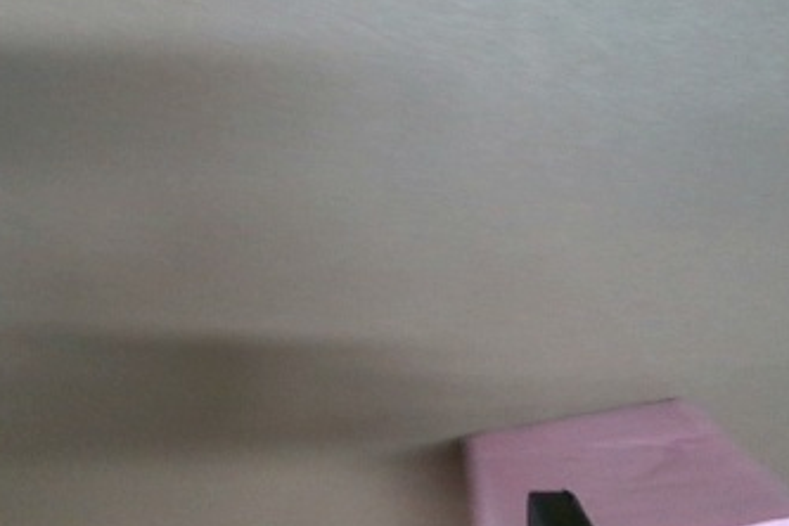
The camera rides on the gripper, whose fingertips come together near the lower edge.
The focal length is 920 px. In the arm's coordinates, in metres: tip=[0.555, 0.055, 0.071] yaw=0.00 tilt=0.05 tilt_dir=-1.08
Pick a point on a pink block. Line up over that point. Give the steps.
Pink block: pixel (697, 522)
Where the gripper would land: (269, 358)
Gap right in the image ≈ 0.092 m
Gap up in the image ≈ -0.021 m
Image right, in the arm's axes = (cos(yaw), sin(yaw)) = (cos(0.00), sin(0.00)) = (1.000, 0.000)
Image up, in the arm's axes = (-sin(yaw), cos(yaw)) = (0.000, 1.000)
Move = gap right × image right + gap up × image up = 0.092 × (1.000, 0.000) + (-0.021) × (0.000, 1.000) = (0.092, -0.021) m
New position = tip + move = (0.555, 0.055) + (0.092, -0.021) = (0.647, 0.034) m
Distance to move = √(0.092² + (-0.021)²) = 0.094 m
Lined up already (within 0.02 m)? 0.094 ≥ 0.02, so no
